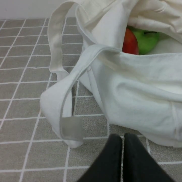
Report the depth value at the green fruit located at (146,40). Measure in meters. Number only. 0.344
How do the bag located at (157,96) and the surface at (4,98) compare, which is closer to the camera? bag located at (157,96)
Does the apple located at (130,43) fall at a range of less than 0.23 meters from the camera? no
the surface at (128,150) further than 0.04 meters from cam yes
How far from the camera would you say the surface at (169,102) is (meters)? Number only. 0.214
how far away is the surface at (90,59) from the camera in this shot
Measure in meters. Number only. 0.191
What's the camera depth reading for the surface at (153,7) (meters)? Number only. 0.309
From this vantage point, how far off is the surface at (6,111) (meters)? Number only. 0.340
